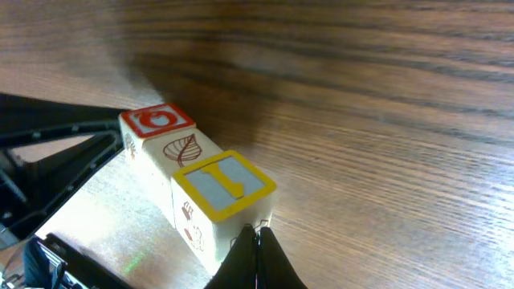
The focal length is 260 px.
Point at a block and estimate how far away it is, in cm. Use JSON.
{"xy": [223, 197], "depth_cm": 8.6}
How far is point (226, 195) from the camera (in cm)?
8.7
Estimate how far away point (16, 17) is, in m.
0.201
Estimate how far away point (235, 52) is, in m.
0.116
